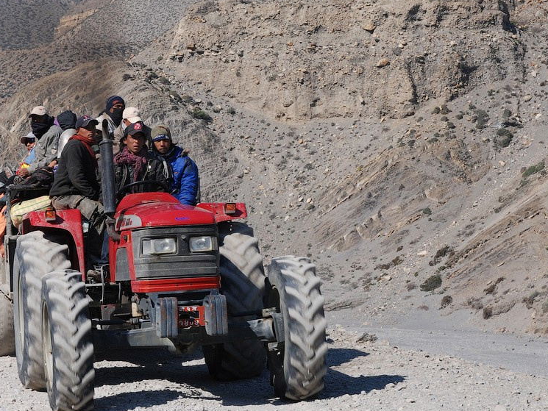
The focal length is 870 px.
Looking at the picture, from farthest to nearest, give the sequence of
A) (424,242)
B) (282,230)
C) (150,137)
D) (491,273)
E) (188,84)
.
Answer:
(188,84) → (282,230) → (424,242) → (491,273) → (150,137)

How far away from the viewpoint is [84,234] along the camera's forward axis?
10.1 metres

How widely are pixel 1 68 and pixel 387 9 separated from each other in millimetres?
32064

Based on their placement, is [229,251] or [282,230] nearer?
[229,251]

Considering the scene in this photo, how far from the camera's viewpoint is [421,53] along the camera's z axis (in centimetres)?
4739

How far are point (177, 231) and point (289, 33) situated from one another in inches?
1744

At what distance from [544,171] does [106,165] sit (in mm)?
27446

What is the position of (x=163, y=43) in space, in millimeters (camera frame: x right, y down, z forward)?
(-7370, -10858, 58308)

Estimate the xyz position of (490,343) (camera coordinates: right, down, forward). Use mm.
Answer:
(4810, 3076, 19391)

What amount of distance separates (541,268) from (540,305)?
11.1 ft

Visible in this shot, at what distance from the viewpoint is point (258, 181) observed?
148 feet

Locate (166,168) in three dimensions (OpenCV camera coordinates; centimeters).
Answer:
(-128, -45, 1038)

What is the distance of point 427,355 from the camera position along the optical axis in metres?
12.8

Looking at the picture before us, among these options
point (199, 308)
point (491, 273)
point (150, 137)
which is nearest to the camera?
point (199, 308)

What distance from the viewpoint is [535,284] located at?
989 inches

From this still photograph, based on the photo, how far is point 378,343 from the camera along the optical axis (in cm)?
1469

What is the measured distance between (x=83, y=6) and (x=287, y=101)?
37263mm

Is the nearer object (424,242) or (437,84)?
(424,242)

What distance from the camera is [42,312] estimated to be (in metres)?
9.34

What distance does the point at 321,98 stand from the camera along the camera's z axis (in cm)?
4812

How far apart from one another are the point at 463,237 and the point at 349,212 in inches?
288

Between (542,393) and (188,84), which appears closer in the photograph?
(542,393)

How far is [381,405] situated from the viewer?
29.4 ft
